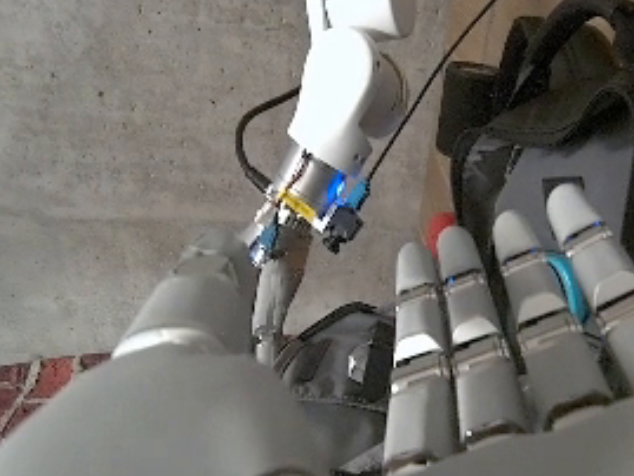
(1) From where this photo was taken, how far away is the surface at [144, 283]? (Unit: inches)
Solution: 46.8 in
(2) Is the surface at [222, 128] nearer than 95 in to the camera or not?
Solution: yep
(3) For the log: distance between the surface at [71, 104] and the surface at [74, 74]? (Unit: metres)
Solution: 0.050 m
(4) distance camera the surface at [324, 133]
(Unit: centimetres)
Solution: 47.3 cm
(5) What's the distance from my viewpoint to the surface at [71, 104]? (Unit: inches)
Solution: 40.4 in
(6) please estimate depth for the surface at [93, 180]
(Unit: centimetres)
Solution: 108.8 cm
